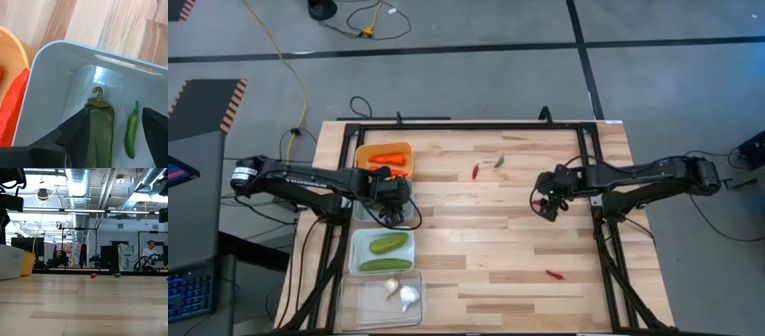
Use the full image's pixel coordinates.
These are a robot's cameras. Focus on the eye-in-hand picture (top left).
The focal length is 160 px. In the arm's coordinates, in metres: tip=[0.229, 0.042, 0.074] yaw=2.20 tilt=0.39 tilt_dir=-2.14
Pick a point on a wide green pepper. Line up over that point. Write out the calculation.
Wide green pepper: at (99, 130)
Going straight down, the gripper lands at: (120, 105)
Offset right in the image ≈ -0.020 m
Offset up in the image ≈ -0.025 m
Image right, in the arm's axes = (cos(yaw), sin(yaw)) = (cos(2.20), sin(2.20)) = (-0.589, 0.808)
Image up, in the arm's axes = (-sin(yaw), cos(yaw)) = (-0.808, -0.589)
Move = offset right × image right + offset up × image up = -0.020 × (-0.589, 0.808) + (-0.025) × (-0.808, -0.589) = (0.032, -0.001) m
Target = tip + move = (0.229, 0.042) + (0.032, -0.001) = (0.261, 0.041) m
Distance to move = √(0.032² + (-0.001)²) = 0.032 m
Lined up before the move (within 0.02 m)? 0.032 ≥ 0.02, so no
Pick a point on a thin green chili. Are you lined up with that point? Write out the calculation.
Thin green chili: at (132, 132)
Going straight down, the gripper lands at: (120, 105)
Offset right in the image ≈ 0.014 m
Offset up in the image ≈ -0.031 m
Image right, in the arm's axes = (cos(yaw), sin(yaw)) = (cos(2.20), sin(2.20)) = (-0.589, 0.808)
Image up, in the arm's axes = (-sin(yaw), cos(yaw)) = (-0.808, -0.589)
Move = offset right × image right + offset up × image up = 0.014 × (-0.589, 0.808) + (-0.031) × (-0.808, -0.589) = (0.017, 0.030) m
Target = tip + move = (0.229, 0.042) + (0.017, 0.030) = (0.246, 0.072) m
Distance to move = √(0.017² + 0.030²) = 0.034 m
Lined up (within 0.02 m)? 0.034 ≥ 0.02, so no
